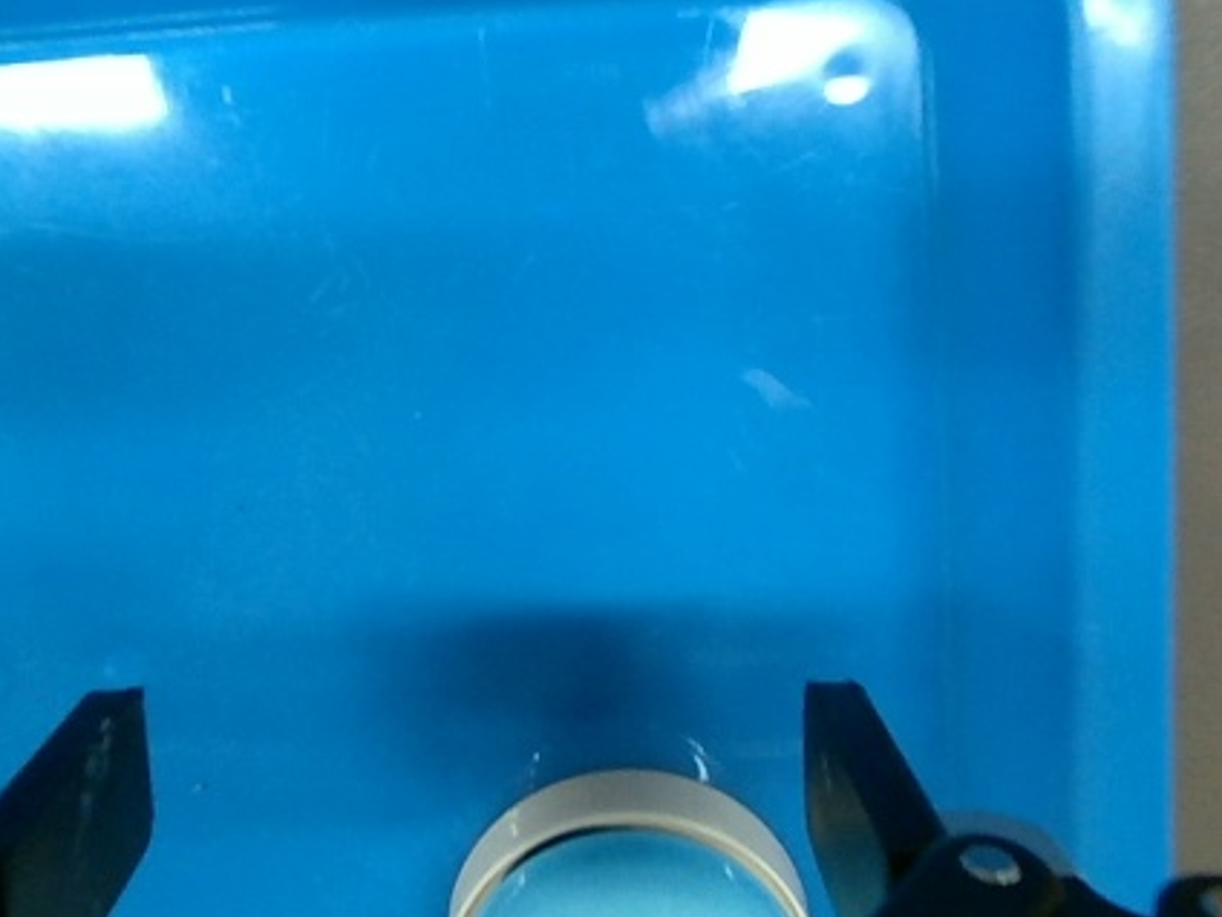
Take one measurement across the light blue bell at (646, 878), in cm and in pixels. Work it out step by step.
Physical size ≈ 5.7 cm
Opposite edges: (459, 878), (799, 878)
Size in pixels = 799 - 459 = 340 px
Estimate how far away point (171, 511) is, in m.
0.191
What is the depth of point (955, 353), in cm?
18.0
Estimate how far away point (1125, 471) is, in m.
0.154
